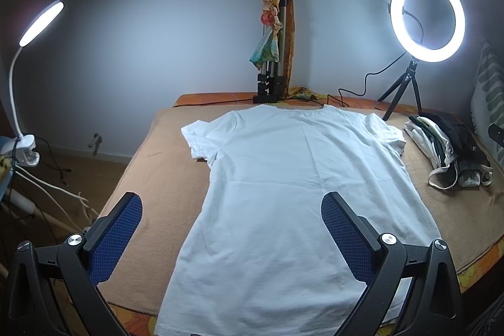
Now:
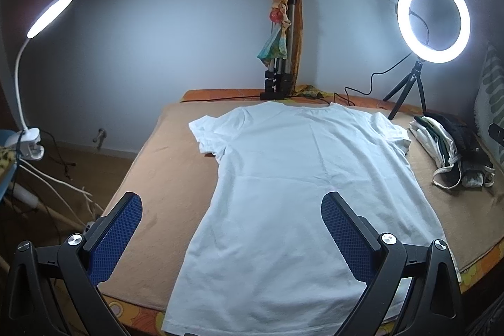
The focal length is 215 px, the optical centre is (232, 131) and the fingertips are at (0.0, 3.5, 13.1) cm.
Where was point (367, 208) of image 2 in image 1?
[360, 211]
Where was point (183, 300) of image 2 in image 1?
[175, 305]
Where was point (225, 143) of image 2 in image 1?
[217, 148]
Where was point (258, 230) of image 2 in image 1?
[249, 235]
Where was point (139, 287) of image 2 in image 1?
[132, 292]
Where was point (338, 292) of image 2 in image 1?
[329, 297]
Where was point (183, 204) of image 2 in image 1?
[176, 208]
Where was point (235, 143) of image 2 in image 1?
[227, 148]
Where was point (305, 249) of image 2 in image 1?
[296, 254]
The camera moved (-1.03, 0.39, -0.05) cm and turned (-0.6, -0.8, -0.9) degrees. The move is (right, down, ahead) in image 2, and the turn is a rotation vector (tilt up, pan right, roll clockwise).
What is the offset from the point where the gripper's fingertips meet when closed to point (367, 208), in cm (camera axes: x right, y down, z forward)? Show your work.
In image 1: (360, 211)
Lens distortion: too large to triangulate
Depth by eye ≈ 25.9 cm
Right of the camera ≈ 20.1 cm
Down from the camera ≈ 11.5 cm
From the fingertips = (right, down, depth) − fingertips = (20.1, 11.5, 25.9) − (0.0, 3.5, 13.1) = (20.1, 8.0, 12.8) cm
Between the fingers? no
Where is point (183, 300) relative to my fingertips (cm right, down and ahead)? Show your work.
In image 1: (175, 305)
Lens distortion: too large to triangulate
Depth by eye ≈ 17.4 cm
Right of the camera ≈ -5.3 cm
Down from the camera ≈ 18.4 cm
From the fingertips = (right, down, depth) − fingertips = (-5.3, 18.4, 17.4) − (0.0, 3.5, 13.1) = (-5.3, 14.9, 4.3) cm
Between the fingers? no
